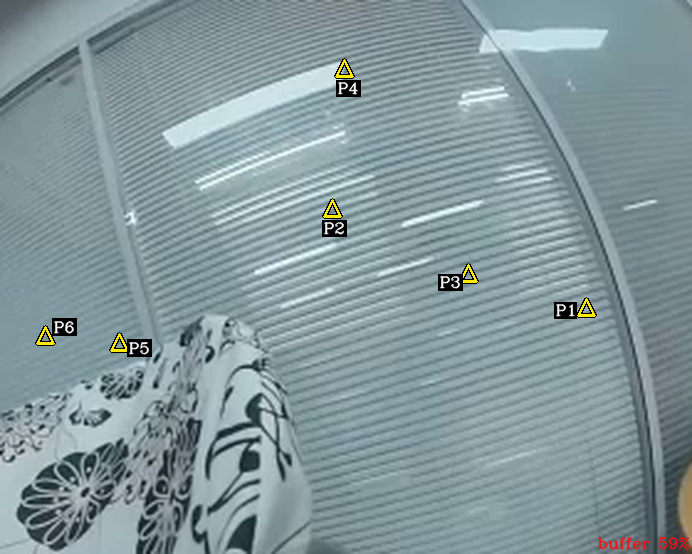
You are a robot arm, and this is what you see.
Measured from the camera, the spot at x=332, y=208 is thirty-seven centimetres away.
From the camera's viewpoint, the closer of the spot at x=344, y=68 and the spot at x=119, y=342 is the spot at x=119, y=342.
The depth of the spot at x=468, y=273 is thirty-six centimetres.
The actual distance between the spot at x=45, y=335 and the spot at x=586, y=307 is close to fifty-seven centimetres.
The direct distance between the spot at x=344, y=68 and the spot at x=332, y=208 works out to sixteen centimetres.
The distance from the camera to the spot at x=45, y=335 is thirty-three centimetres.
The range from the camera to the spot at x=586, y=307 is thirty-seven centimetres.
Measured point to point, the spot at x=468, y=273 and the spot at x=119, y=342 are thirty-five centimetres apart.
